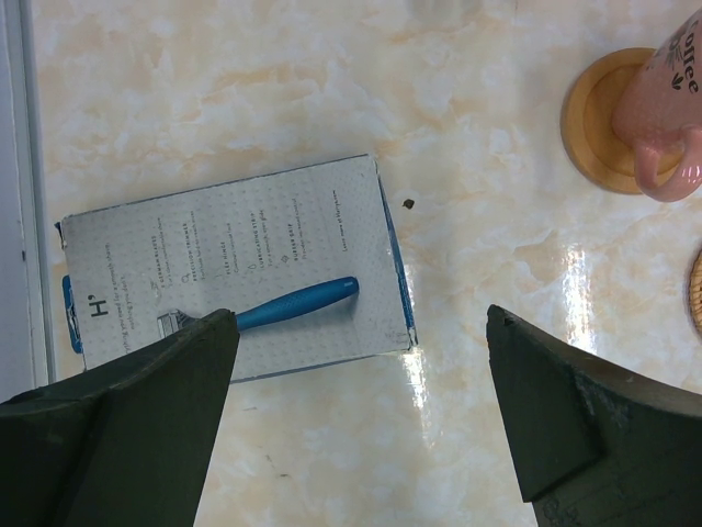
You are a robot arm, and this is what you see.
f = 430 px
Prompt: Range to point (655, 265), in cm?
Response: ~26.6 cm

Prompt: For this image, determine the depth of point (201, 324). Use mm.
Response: ~126 mm

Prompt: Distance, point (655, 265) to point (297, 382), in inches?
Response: ~9.4 in

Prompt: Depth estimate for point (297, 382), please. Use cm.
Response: ~27.5 cm

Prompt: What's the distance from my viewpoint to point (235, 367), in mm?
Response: ~244 mm

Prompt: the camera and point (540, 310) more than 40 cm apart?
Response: No

